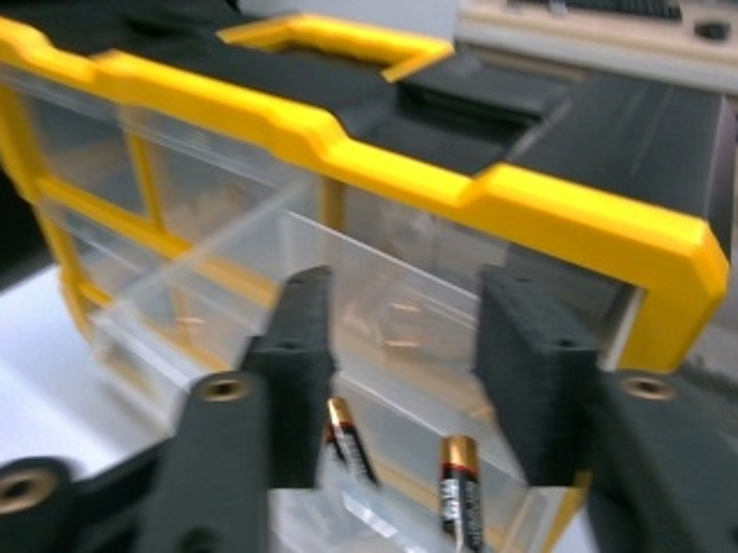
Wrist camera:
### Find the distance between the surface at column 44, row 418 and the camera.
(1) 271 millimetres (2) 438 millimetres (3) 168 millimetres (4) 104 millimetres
2

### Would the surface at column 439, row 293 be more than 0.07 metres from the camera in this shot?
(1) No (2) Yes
2

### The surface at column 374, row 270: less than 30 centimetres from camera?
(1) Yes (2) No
1

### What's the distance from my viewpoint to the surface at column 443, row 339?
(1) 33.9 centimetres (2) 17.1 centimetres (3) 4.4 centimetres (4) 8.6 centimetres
2

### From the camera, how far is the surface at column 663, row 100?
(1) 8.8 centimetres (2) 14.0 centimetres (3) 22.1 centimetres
3

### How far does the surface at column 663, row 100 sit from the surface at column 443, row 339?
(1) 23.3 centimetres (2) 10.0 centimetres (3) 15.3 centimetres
3

